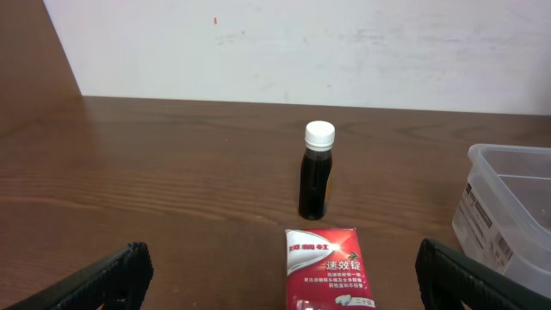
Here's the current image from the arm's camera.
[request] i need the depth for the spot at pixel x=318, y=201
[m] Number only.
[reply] 0.31
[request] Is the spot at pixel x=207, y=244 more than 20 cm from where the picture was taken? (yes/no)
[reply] Yes.
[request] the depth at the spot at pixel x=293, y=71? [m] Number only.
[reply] 0.57
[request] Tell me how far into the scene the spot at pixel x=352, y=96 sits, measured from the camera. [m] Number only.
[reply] 0.58
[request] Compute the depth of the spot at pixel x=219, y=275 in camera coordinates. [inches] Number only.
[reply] 11
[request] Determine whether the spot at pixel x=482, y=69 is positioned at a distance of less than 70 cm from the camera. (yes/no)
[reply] Yes.
